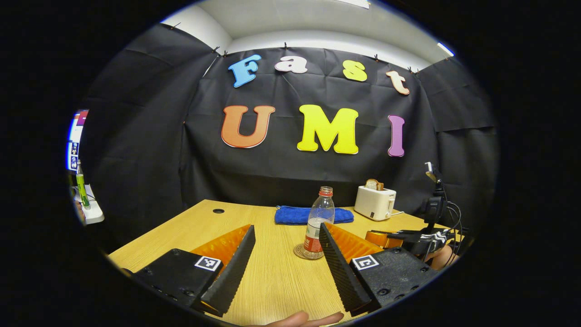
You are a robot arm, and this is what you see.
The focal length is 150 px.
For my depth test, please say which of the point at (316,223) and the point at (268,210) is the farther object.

the point at (268,210)

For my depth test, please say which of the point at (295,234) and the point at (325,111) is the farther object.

the point at (325,111)

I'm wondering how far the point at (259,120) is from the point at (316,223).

about 65.5 cm

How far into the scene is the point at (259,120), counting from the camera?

about 73.3 cm

